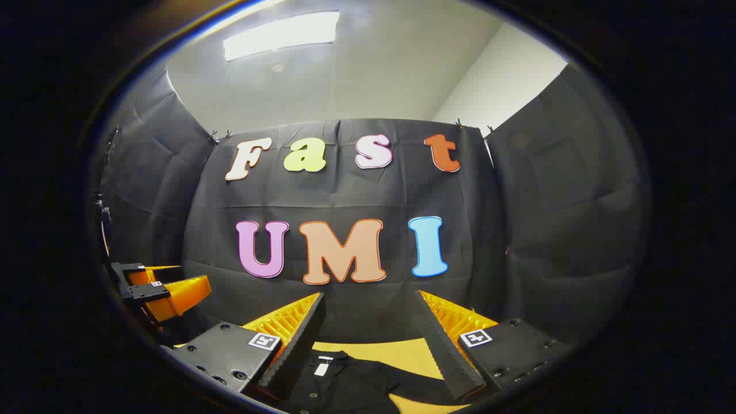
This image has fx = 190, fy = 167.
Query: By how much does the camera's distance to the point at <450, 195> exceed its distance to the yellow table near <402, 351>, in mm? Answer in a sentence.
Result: The depth of the point at <450, 195> exceeds that of the yellow table near <402, 351> by 284 millimeters.
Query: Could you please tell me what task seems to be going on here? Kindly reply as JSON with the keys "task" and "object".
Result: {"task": "possibly handling or folding a garment", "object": "black garment"}
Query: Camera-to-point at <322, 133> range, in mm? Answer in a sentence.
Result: The image puts the point at <322, 133> at a depth of 928 millimeters.
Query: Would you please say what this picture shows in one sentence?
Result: A fisheye view shows an open gripper with orange and black fingers over a black garment on a yellow surface, in front of a black backdrop with colourful letters.
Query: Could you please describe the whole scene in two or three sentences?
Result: Seen through a round fisheye lens, a workspace is enclosed by black cloth, with colourful letters spelling "Fast UMI" on the back panel and a lit ceiling light above. In the foreground, two orange and black gripper fingers with square black-and-white markers reach over a yellow surface where a black garment lies. Another orange and black device, which looks like a second gripper, is partly visible on the left.
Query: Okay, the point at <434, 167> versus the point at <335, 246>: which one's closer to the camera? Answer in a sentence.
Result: The nearer to the camera, of the point at <434, 167> and the point at <335, 246>, is the point at <335, 246>.
